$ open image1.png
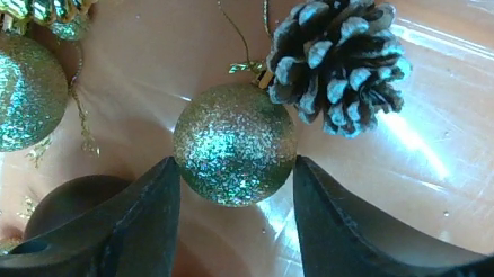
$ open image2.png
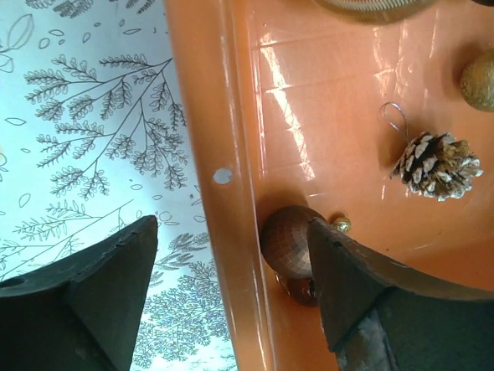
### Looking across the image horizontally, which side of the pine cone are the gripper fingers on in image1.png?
Left.

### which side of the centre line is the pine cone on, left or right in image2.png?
Right.

